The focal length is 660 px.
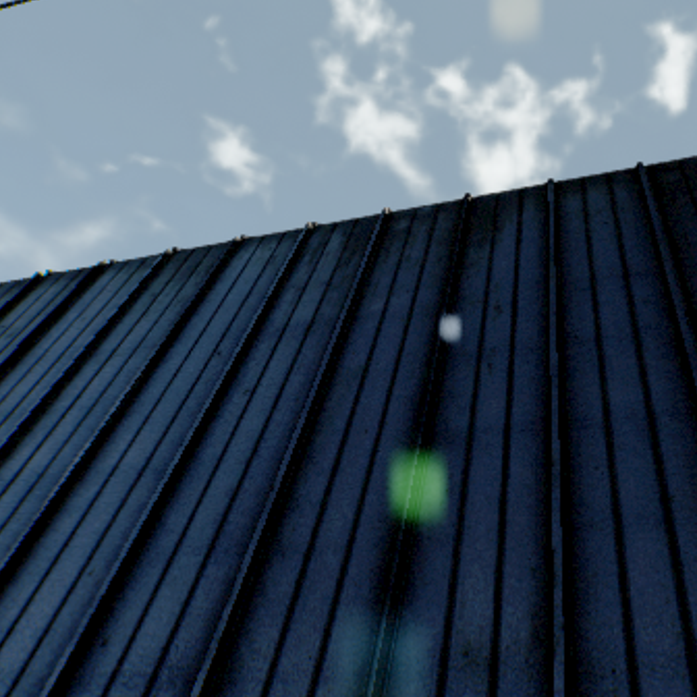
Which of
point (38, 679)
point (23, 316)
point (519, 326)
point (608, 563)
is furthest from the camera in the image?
point (23, 316)

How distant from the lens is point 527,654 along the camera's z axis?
17.1 feet

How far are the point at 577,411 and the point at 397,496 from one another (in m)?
1.97

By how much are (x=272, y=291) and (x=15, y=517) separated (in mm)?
4095

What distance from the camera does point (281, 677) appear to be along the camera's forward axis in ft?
19.6

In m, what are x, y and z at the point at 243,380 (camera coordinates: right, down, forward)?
(-1.28, 0.35, 9.18)

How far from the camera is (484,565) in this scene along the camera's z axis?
5.89m

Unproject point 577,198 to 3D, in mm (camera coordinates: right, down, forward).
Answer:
(3522, -2293, 9569)

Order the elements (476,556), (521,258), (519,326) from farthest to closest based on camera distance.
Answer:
(521,258) → (519,326) → (476,556)

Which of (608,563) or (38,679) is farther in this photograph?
(38,679)

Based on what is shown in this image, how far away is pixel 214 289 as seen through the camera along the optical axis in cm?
1141

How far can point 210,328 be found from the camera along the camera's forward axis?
1049 cm

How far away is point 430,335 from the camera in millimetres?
8435

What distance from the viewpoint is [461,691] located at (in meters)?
5.26

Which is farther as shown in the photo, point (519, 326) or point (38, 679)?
point (519, 326)

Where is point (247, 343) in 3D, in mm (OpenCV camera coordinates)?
(-1320, -137, 9739)

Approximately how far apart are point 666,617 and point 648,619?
0.45 ft

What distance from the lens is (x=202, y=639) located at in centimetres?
653

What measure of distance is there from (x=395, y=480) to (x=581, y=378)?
7.23ft

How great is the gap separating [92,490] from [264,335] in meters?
2.73

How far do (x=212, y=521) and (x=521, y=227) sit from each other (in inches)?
220

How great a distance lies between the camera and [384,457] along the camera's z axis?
7229mm

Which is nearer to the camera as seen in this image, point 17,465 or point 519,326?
point 519,326
